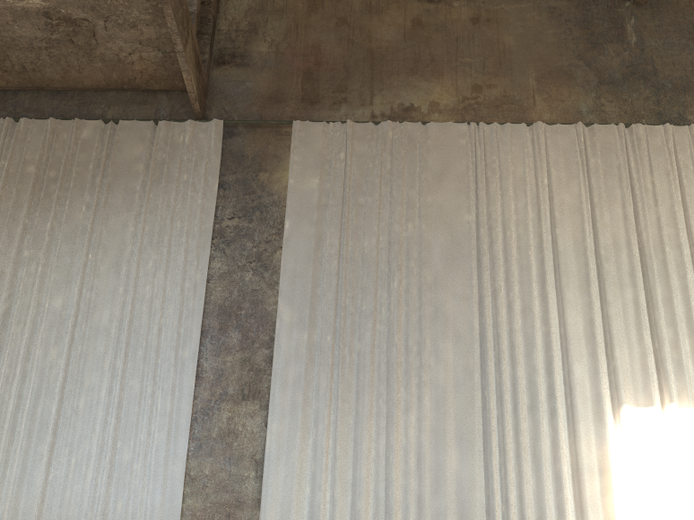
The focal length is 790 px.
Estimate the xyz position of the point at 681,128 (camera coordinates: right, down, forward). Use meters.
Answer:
(4.69, -1.82, 11.24)

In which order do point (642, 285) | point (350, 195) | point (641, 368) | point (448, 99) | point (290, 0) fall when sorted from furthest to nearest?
point (290, 0) → point (448, 99) → point (350, 195) → point (642, 285) → point (641, 368)

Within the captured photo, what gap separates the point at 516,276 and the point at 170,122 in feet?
17.5

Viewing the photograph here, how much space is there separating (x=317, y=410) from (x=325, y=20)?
6445mm

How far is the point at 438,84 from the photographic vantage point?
39.3 ft

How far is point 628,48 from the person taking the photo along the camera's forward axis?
1225 centimetres

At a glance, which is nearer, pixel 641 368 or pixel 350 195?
pixel 641 368

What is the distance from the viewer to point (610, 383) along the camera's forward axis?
938 centimetres

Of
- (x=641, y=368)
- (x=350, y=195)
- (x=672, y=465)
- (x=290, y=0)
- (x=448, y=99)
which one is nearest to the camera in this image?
(x=672, y=465)

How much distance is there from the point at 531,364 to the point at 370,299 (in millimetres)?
2135

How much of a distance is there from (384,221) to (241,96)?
3070 mm

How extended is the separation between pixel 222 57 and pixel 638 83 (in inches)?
244

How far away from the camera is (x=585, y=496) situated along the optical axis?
856 cm

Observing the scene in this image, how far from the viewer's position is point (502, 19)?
41.4ft

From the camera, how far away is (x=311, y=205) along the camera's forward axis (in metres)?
10.7

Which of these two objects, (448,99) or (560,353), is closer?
(560,353)

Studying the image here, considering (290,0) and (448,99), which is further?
(290,0)

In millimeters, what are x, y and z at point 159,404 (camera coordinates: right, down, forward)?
(-2245, 1728, 9321)

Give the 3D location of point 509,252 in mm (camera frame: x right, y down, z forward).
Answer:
(2109, -92, 10254)

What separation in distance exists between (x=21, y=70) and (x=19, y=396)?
16.3 feet

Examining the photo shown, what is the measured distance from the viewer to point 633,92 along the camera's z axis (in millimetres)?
11814

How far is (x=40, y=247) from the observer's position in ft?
34.4

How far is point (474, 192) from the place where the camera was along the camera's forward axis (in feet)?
35.4
